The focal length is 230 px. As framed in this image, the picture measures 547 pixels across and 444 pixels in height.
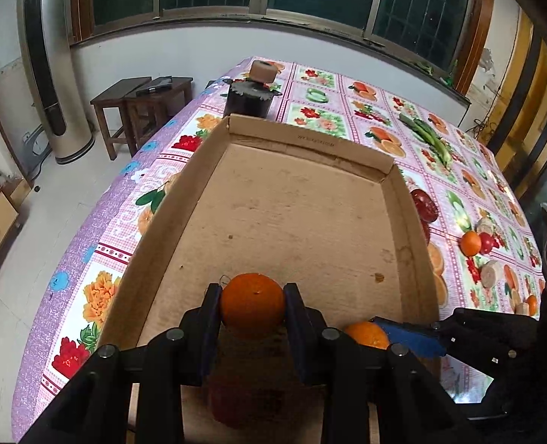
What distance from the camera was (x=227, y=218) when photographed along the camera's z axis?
19.2cm

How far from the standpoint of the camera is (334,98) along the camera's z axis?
438 mm

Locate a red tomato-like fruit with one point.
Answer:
(488, 243)

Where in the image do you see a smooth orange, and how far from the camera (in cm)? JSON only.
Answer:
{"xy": [252, 306], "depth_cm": 10.0}

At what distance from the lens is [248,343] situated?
132 millimetres

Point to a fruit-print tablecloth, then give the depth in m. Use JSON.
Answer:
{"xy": [86, 247], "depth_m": 0.147}

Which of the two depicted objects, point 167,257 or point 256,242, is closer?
point 167,257

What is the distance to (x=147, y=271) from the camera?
0.130m

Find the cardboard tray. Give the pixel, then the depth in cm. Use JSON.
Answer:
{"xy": [407, 224], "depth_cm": 20.2}

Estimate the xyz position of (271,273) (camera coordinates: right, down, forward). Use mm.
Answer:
(-1, 37, 166)

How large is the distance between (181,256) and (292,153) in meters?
0.172

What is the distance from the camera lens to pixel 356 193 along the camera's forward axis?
245mm

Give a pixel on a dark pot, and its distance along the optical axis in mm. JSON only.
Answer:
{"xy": [250, 98], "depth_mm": 250}

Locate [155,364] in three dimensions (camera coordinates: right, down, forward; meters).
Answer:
(-0.036, 0.045, 0.057)

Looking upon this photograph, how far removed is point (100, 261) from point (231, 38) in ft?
4.438

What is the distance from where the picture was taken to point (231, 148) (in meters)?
0.255

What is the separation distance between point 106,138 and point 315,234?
1543 millimetres

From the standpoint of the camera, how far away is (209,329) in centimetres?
8.2

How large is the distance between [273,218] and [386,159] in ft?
0.522

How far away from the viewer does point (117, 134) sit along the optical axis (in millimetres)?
1239

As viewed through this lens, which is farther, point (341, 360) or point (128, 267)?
point (128, 267)

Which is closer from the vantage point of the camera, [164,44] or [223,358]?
[223,358]
